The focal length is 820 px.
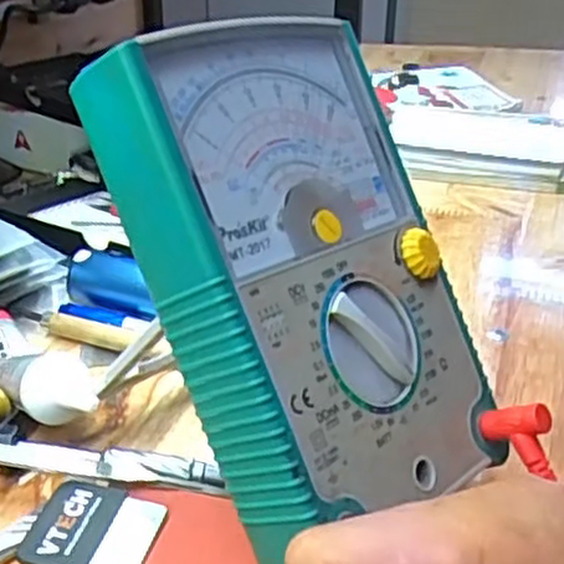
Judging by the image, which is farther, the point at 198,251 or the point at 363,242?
the point at 363,242

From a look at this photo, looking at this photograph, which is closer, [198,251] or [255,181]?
[198,251]

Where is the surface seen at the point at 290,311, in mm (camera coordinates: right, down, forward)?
(2, 9, 240)

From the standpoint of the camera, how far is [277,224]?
0.25 meters

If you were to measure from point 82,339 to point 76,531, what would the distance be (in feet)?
0.47

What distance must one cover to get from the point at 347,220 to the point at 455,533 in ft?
0.43

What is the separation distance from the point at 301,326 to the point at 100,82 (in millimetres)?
90

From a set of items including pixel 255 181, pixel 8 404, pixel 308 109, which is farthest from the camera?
pixel 8 404

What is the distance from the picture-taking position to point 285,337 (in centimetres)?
23.6

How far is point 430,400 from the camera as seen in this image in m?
0.27

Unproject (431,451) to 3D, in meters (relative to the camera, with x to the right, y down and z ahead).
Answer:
(0.048, 0.055, 0.265)

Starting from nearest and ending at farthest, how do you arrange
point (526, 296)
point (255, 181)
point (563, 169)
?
point (255, 181) < point (526, 296) < point (563, 169)

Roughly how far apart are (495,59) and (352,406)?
0.81 m

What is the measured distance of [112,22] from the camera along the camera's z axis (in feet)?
3.33

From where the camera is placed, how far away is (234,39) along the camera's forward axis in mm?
257

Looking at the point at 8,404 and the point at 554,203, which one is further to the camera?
the point at 554,203

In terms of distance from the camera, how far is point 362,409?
249mm

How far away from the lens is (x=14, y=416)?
31.6cm

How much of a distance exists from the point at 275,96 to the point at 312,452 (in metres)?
0.11

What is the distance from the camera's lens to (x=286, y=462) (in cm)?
22.4

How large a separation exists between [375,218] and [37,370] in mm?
145

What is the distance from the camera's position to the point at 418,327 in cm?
28.0

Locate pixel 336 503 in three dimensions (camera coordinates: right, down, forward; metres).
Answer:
(0.015, 0.063, 0.232)
